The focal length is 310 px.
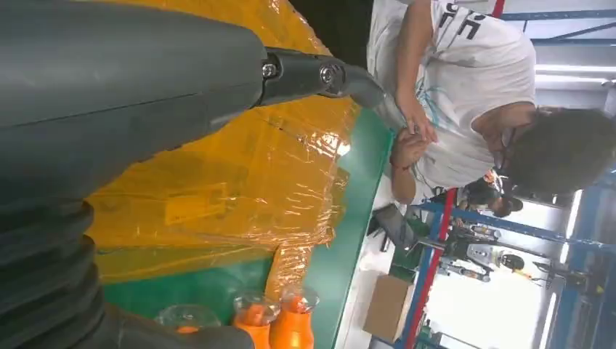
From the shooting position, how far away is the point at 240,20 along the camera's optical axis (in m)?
0.314

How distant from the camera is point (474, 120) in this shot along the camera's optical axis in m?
0.790

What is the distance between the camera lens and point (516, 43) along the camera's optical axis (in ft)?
2.237

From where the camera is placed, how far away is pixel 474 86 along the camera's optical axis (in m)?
0.753

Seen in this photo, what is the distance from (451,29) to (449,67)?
0.287 ft

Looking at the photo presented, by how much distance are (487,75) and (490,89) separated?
0.104ft

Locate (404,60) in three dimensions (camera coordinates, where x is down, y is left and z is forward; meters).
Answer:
(-0.282, -0.224, 0.756)

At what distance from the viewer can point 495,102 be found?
0.742m

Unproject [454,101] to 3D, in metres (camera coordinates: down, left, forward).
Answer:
(-0.193, -0.364, 0.795)

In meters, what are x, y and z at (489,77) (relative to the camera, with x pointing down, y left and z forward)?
(-0.234, -0.419, 0.728)

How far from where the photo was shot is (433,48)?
29.79 inches

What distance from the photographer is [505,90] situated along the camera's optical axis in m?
0.725

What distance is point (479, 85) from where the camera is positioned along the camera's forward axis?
2.446 ft

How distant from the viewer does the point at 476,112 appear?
30.61 inches

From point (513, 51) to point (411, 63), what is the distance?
22.0cm
